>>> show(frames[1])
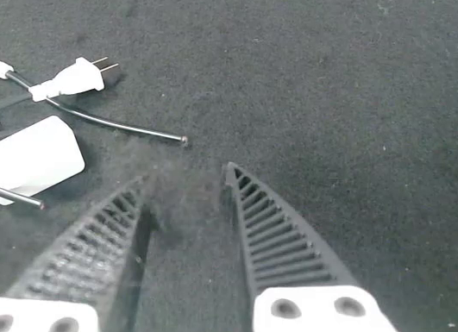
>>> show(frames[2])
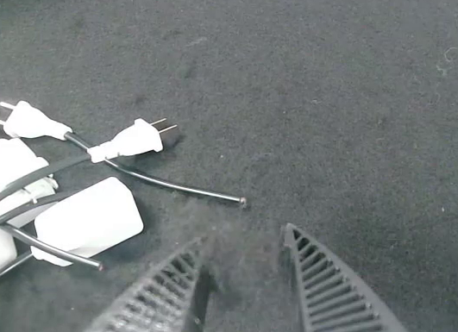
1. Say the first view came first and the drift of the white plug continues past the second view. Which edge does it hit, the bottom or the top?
the bottom
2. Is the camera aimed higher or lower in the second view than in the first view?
higher
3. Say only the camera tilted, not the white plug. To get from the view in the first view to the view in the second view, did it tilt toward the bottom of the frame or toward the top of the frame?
toward the top of the frame
